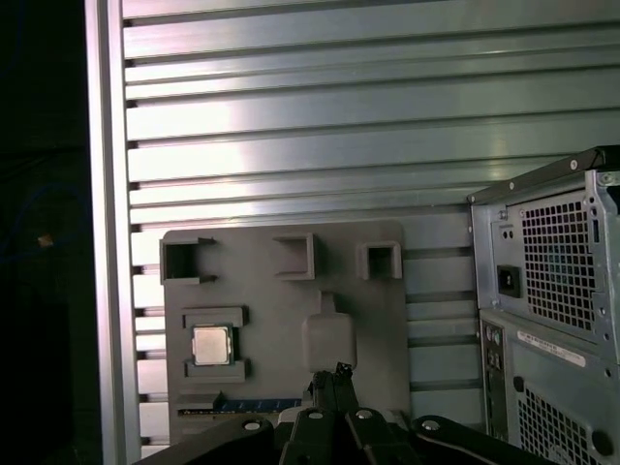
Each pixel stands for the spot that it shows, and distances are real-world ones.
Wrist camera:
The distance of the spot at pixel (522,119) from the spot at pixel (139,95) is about 36.1 cm.
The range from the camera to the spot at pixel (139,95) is 36.9 cm.
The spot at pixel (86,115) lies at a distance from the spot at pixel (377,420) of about 145.2 cm.
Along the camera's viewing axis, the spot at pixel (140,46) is 37.0 cm out.
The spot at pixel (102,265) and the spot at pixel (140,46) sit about 21.6 cm from each other.
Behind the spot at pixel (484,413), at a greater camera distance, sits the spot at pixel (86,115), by 92.0 cm.
